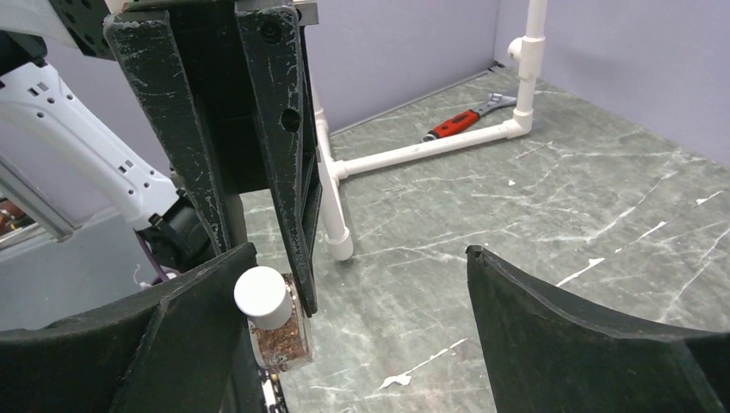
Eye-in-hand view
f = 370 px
which of the white cap @ [262, 297] and pixel [307, 285] does the camera see from farther away
Return JSON.
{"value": "pixel [307, 285]"}

Please compute the straight-line distance between pixel [307, 285] and the white cap @ [262, 297]. (Unit: centimeters) Return JSON.
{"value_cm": 4.1}

For this image, determine the depth of pixel [498, 280]. (Unit: centimeters) Return JSON.
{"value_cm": 10.8}

Of the two, pixel [27, 322] and pixel [308, 249], which is closest to the camera? Return JSON.
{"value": "pixel [308, 249]"}

Tell me the distance between pixel [308, 249] and pixel [498, 280]. (Unit: centimeters) Return JSON.
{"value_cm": 8.6}

Would you say pixel [572, 337] or pixel [678, 292] is farther from the camera? Return JSON.
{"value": "pixel [678, 292]"}

What is the distance between the camera and pixel [277, 22] (centimeters)? Return JSON.
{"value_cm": 13.5}

